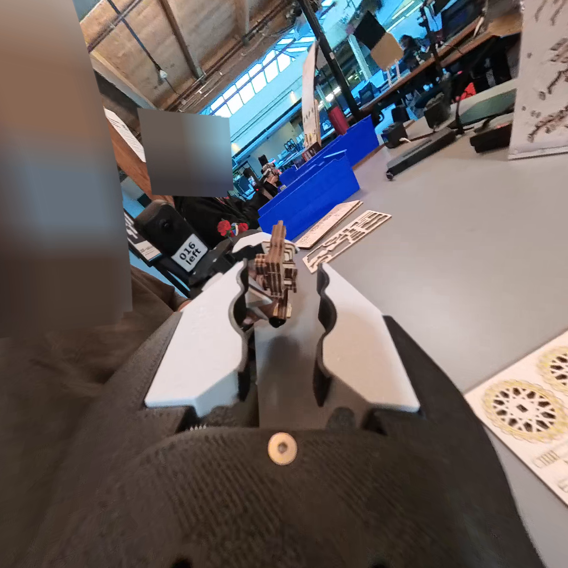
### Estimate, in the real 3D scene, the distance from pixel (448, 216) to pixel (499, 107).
36.4 cm.

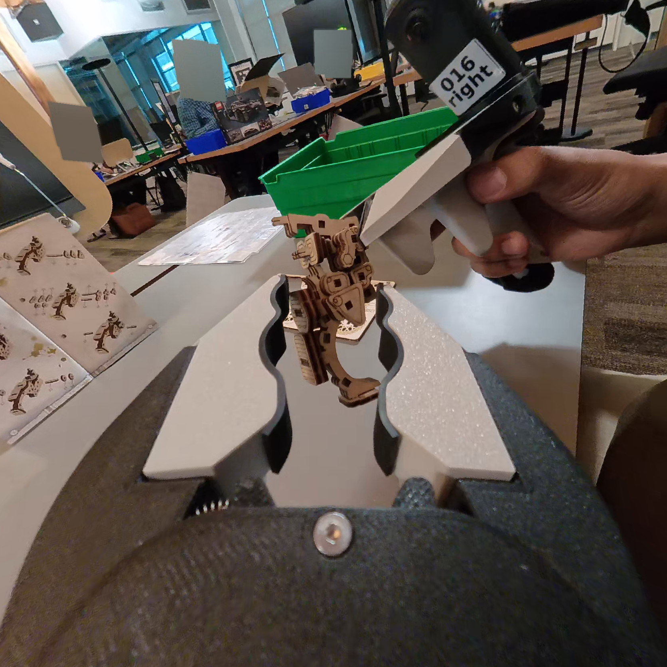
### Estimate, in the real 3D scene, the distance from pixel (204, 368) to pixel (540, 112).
25.4 cm.

